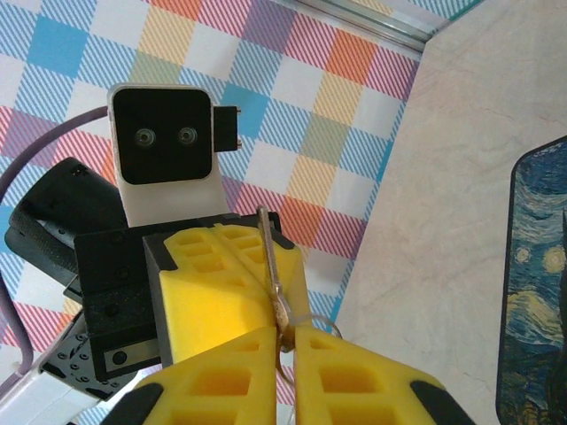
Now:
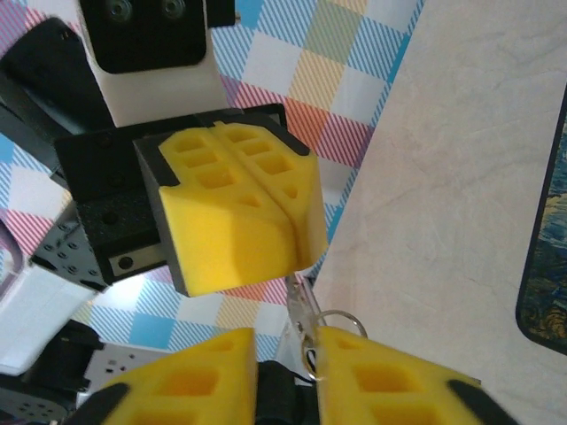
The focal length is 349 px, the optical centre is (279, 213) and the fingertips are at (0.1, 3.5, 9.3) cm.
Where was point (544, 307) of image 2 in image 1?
[519, 402]
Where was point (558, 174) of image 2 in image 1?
[513, 274]
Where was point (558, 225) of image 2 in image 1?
[519, 320]
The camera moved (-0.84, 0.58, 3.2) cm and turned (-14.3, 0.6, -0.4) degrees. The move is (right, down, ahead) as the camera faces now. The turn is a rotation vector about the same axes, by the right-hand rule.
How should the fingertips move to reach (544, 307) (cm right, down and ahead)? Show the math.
Same point in image 1: (519, 402)
Lens distortion: small
With the camera's turn undone = (519, 402) rotated by (14.3, -0.6, 0.4) degrees = (491, 302)
Disparity in x = 491 − 544 = -53 px
Pixels from centre = 491 − 279 = 212 px
Depth = (focal length × move right − pixels from centre × move ahead) / disparity = (349 × (-0.84) − 212 × 3.2) / (-53) = (-293.16 − 678.4) / (-53) = -971.56 / (-53) = 18.3 cm
Right of the camera ≈ 14.1 cm
Down from the camera ≈ 5.0 cm
Offset = (right, down, depth) − fingertips = (14.1, 5.0, 18.3) − (0.1, 3.5, 9.3) = (14.0, 1.5, 9.0) cm
Would closing now pinch that exact spot? no
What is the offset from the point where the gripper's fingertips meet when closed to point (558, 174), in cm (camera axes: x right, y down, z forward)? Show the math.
Same point in image 1: (513, 274)
Lens distortion: small
With the camera's turn undone = (513, 274) rotated by (14.3, -0.6, 0.4) degrees = (505, 188)
Disparity in x = 505 − 558 = -53 px
Pixels from centre = 505 − 279 = 226 px
Depth = (focal length × move right − pixels from centre × move ahead) / disparity = (349 × (-0.84) − 226 × 3.2) / (-53) = (-293.16 − 723.2) / (-53) = -1016.36 / (-53) = 19.2 cm
Right of the camera ≈ 15.6 cm
Down from the camera ≈ -2.2 cm
Offset = (right, down, depth) − fingertips = (15.6, -2.2, 19.2) − (0.1, 3.5, 9.3) = (15.5, -5.7, 9.9) cm
Would closing now pinch that exact spot? no
